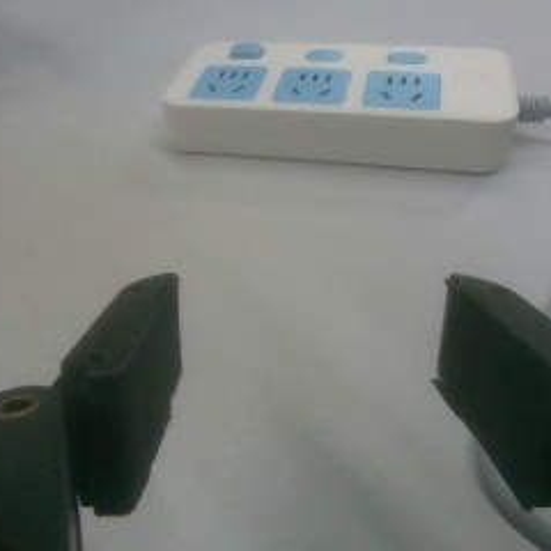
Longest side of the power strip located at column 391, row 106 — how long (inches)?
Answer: 6.4 in
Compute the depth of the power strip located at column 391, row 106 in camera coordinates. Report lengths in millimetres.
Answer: 223 mm
